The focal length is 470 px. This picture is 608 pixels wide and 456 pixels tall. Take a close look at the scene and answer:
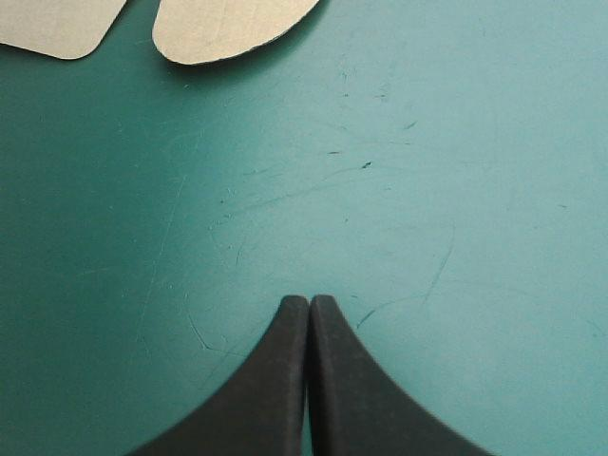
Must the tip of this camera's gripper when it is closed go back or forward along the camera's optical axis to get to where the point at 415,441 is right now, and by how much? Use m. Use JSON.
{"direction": "back", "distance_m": 0.060}

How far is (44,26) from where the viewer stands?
27.1 centimetres

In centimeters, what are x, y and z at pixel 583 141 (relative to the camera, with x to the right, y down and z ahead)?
(14.8, -3.4, 25.0)

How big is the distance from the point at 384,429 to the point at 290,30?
0.799 ft

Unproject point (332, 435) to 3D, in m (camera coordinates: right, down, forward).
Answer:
(0.004, 0.031, 0.064)

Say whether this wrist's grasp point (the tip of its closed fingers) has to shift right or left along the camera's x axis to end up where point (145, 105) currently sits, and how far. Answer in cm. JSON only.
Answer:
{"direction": "left", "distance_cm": 8.8}

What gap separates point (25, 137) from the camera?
257 mm

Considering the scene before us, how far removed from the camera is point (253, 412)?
0.07m

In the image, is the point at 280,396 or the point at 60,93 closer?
the point at 280,396

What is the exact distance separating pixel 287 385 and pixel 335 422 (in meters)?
0.01

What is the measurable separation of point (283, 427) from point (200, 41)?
0.23 meters

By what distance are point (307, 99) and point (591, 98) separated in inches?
6.08

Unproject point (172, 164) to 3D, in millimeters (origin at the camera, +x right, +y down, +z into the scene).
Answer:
(-70, -22, 251)

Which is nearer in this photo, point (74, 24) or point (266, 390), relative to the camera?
point (266, 390)

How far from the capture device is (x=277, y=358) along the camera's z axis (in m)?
0.09

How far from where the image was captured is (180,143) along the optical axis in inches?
10.02

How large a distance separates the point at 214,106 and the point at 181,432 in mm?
216

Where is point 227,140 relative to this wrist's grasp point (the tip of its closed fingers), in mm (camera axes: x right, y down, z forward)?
(-42, -68, 132)

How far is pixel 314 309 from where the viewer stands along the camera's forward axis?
109 millimetres

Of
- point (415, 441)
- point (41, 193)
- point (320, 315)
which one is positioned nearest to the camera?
point (415, 441)

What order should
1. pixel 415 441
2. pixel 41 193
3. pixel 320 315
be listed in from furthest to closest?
pixel 41 193 > pixel 320 315 > pixel 415 441

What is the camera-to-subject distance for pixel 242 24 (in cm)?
26.0

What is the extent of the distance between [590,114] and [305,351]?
0.770 feet

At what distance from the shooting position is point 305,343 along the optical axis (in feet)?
0.32

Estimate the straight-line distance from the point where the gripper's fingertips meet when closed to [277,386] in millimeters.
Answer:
45

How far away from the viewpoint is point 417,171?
9.66 inches

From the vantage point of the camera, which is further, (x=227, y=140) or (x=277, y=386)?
(x=227, y=140)
